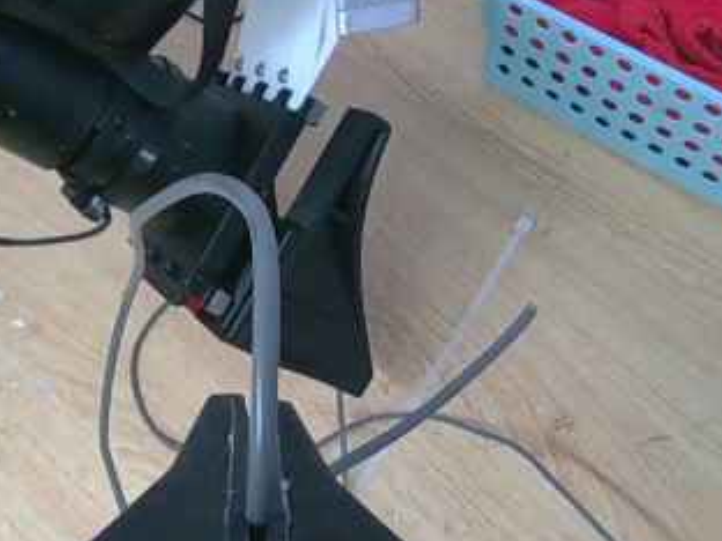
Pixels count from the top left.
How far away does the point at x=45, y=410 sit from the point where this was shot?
43.3 cm
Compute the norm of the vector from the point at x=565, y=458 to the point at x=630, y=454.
3.0 cm
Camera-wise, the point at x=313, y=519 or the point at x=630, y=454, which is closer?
the point at x=313, y=519
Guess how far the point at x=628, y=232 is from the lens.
48.1 cm
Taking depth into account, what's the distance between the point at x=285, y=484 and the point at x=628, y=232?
40.9 cm
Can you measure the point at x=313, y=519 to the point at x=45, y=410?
37.7 cm
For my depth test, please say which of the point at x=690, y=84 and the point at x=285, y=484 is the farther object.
the point at x=690, y=84
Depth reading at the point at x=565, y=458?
42.5 cm
